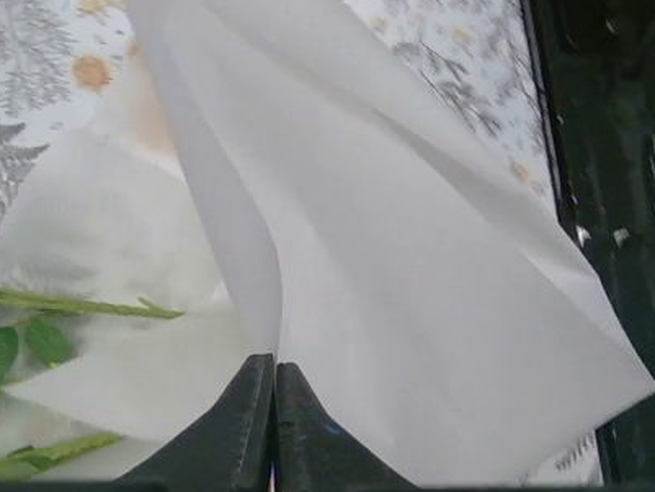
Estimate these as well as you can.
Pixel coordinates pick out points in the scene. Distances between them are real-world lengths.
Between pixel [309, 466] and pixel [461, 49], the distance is 39.2 centimetres.
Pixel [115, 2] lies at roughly 39.5 centimetres from the camera.
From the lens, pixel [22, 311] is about 34.1 centimetres away.
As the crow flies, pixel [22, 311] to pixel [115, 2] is 19.7 centimetres.
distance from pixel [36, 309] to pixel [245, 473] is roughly 30.3 centimetres
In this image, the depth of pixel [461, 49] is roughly 43.2 centimetres.
